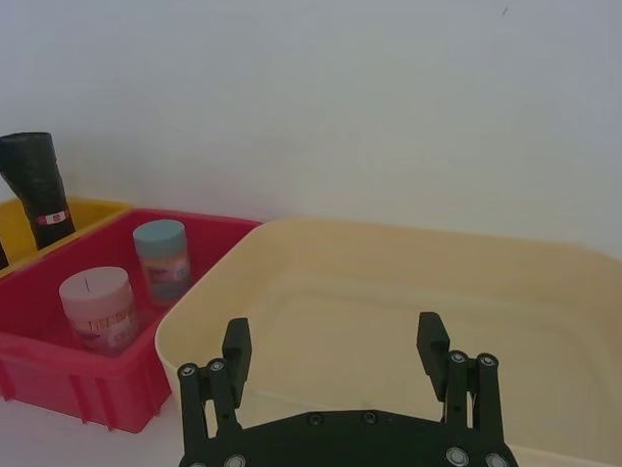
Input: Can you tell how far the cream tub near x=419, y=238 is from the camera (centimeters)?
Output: Roughly 41.7 centimeters.
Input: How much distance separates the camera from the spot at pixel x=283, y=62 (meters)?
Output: Roughly 0.393 meters.
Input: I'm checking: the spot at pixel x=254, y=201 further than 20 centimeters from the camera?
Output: Yep.
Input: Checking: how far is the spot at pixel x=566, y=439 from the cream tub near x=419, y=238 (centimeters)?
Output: Roughly 21.1 centimeters.
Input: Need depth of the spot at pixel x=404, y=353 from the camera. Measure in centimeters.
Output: Roughly 35.6 centimeters.
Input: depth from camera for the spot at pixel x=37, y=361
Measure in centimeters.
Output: Roughly 25.7 centimeters.
